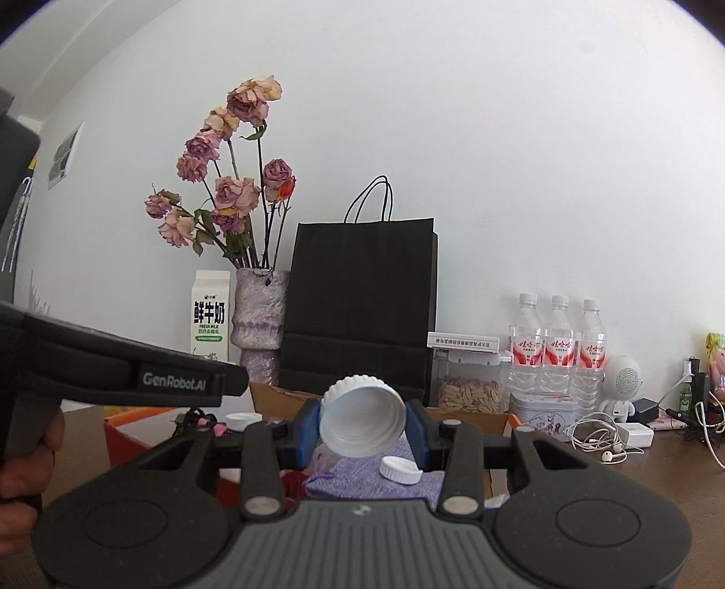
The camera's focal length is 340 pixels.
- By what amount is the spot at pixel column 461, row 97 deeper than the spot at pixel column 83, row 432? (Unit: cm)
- 28.7 cm
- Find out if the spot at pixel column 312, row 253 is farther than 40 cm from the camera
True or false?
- true
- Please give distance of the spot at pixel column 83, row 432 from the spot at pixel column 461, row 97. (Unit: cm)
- 90.3 cm
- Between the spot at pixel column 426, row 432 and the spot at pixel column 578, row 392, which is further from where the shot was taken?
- the spot at pixel column 578, row 392
